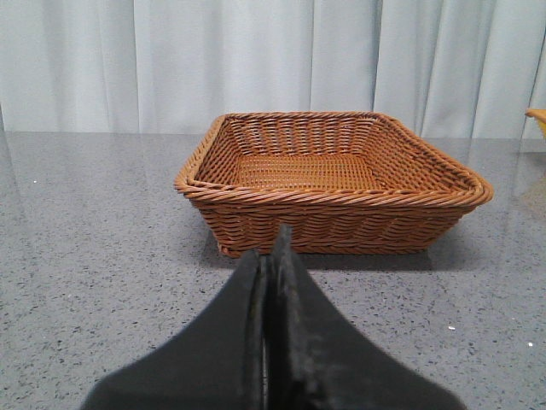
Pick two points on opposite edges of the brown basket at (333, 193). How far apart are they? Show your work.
True size ~ 23.8 cm
Edge pixels: (175, 186), (484, 179)
Size in pixels = sqrt((484 - 175)**2 + (186 - 179)**2) = 309 px
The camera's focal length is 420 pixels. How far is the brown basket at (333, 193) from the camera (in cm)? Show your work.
Distance = focal length * true size / size in pixels = 420 * 23.8 / 309 = 32.3 cm
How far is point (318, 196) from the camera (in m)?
0.291
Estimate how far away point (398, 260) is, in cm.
34.0
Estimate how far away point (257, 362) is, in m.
0.073
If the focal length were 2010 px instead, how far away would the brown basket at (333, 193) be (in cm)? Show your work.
Distance = focal length * true size / size in pixels = 2010 * 23.8 / 309 = 154.8 cm
